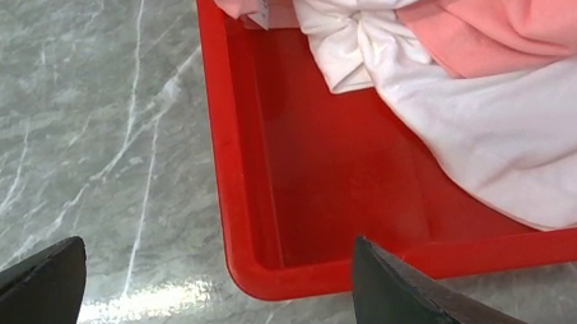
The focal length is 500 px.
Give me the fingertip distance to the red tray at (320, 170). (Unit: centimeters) 17.1 cm, roughly.
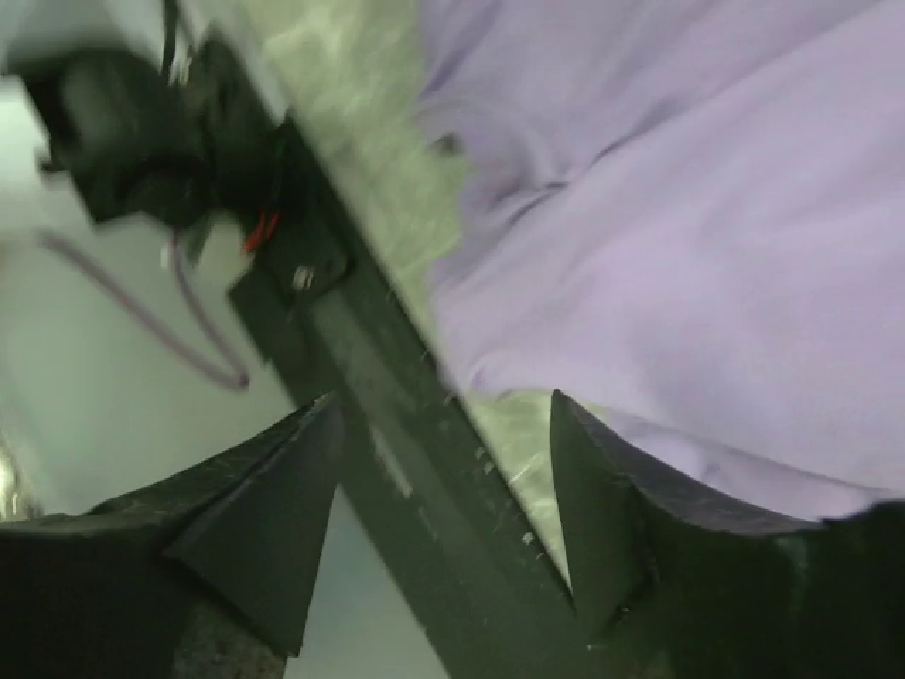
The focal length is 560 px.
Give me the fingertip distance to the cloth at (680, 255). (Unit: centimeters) 19.9 cm, roughly.
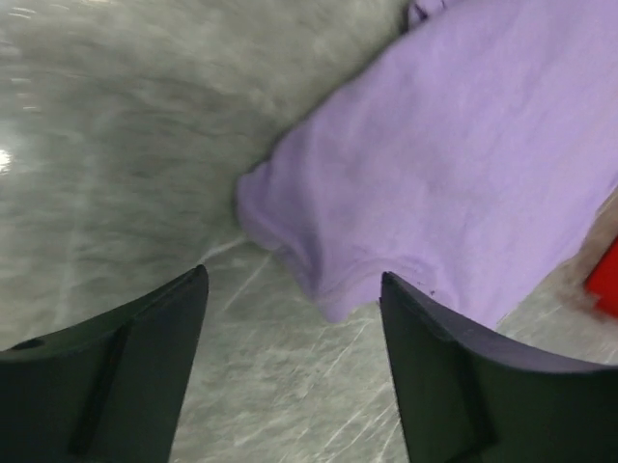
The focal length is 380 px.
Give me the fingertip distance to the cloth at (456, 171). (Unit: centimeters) 11.9 cm, roughly.
